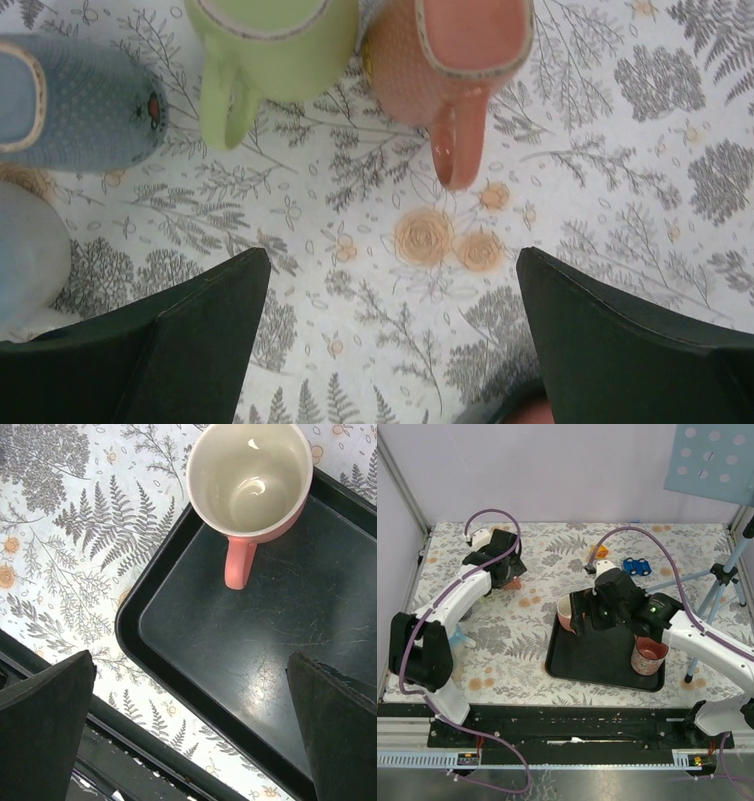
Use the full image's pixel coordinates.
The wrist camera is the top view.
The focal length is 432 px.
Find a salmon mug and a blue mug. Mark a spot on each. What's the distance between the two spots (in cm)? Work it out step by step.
Salmon mug: pixel (461, 38), depth ≈ 17.2 cm
Blue mug: pixel (61, 103), depth ≈ 17.0 cm
Gap in the image plane ≈ 16.2 cm
Depth gap = 17.2 - 17.0 = 0.2 cm
Total distance = √(gap in the image plane² + depth gap²) = √(16.2² + 0.2²) = 16.2 cm
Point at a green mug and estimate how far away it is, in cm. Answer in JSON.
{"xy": [266, 13], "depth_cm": 16.0}
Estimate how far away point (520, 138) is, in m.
0.289
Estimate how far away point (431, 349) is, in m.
0.298
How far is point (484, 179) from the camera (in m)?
0.289
